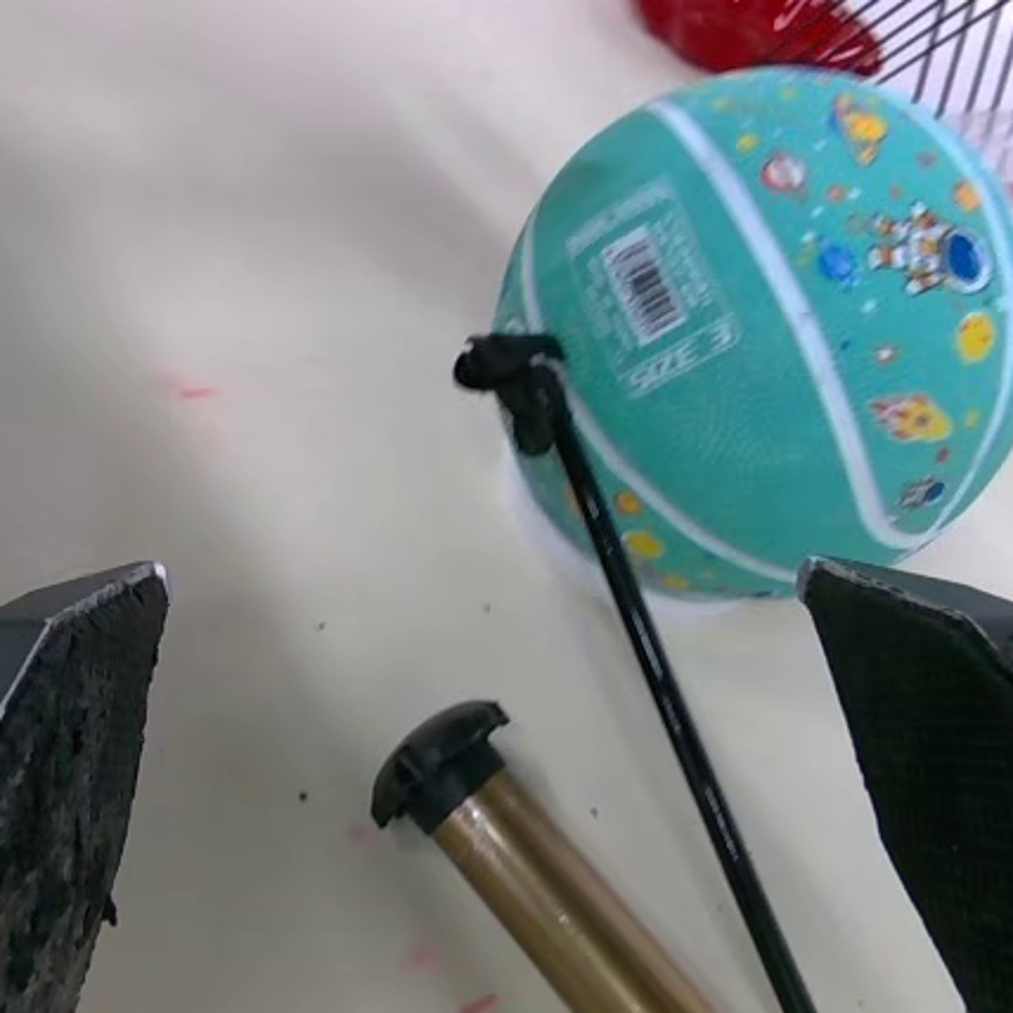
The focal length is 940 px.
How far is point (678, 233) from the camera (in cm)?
25.1
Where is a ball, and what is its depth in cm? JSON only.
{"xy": [782, 278], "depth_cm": 23.7}
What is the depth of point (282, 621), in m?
0.292
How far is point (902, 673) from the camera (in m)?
0.082
